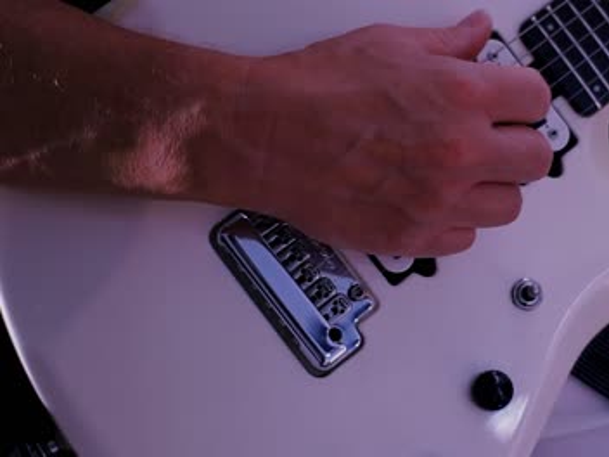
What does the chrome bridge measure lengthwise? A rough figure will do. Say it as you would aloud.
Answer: Eight centimetres
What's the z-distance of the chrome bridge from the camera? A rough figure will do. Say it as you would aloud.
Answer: Fifty-eight centimetres
